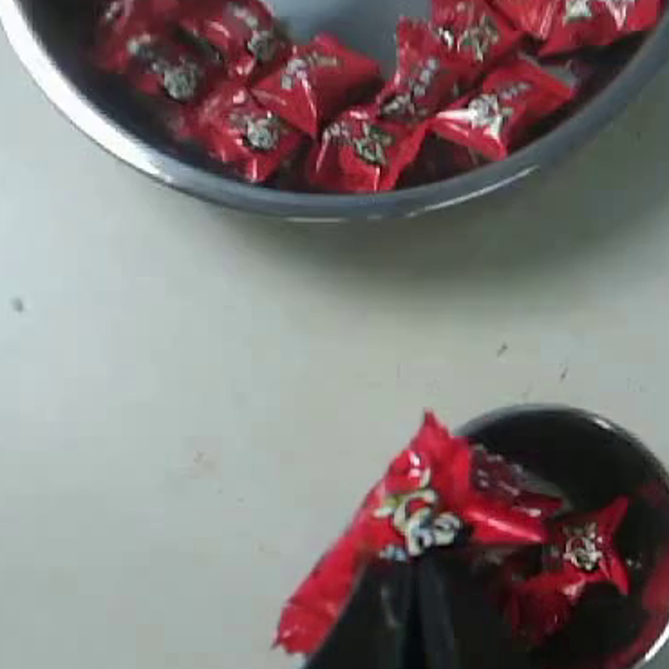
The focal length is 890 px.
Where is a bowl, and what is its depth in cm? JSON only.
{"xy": [49, 22], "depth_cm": 28.4}
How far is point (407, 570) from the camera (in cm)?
11.1
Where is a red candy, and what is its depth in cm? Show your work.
Pixel: (326, 76)
Opposite edges: (283, 117), (351, 53)
Span in the image = sqrt((351 - 283)^2 + (117 - 53)^2) = 93 px
Real span ≈ 3.3 cm
Distance from the camera = focal length * real span / span in the image = 890 * 3.3 / 93 = 31.6 cm
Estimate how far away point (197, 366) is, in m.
0.29
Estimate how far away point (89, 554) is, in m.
0.28
